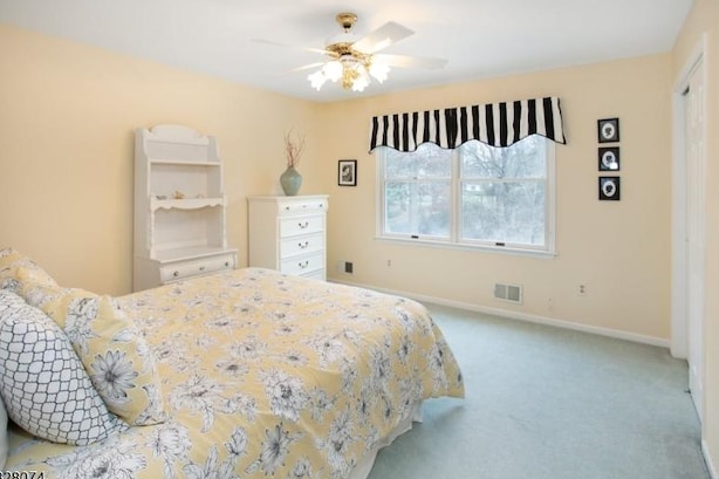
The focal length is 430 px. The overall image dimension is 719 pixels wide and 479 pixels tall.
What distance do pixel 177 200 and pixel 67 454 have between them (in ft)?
9.27

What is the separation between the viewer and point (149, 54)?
356cm

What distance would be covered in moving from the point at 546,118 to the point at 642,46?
2.85ft

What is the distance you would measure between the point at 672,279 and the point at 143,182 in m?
4.41

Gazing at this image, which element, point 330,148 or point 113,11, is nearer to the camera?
point 113,11

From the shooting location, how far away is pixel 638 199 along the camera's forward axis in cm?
363

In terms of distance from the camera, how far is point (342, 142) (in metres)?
5.43

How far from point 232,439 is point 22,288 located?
105 cm

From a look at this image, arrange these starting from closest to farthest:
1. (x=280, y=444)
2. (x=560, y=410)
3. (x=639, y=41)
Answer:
(x=280, y=444) < (x=560, y=410) < (x=639, y=41)

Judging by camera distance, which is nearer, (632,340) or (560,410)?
(560,410)

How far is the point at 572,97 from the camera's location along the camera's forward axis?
3.89 meters

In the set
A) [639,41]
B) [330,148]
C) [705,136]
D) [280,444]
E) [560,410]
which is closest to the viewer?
[280,444]

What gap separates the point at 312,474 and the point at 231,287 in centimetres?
160

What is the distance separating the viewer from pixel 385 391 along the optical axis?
2033 millimetres

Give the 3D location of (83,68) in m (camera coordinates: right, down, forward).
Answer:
(-2.14, -1.33, 3.31)

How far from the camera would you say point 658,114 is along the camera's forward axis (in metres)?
3.50

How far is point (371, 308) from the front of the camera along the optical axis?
2.41 m

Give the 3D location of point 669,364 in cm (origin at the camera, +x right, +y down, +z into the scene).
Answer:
(231, 93, 321)

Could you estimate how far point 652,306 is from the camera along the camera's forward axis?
363cm

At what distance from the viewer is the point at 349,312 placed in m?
2.36

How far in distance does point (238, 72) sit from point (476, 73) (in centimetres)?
228

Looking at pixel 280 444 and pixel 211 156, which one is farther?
pixel 211 156

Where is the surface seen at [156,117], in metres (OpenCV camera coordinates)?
(-1.82, -1.09, 3.82)
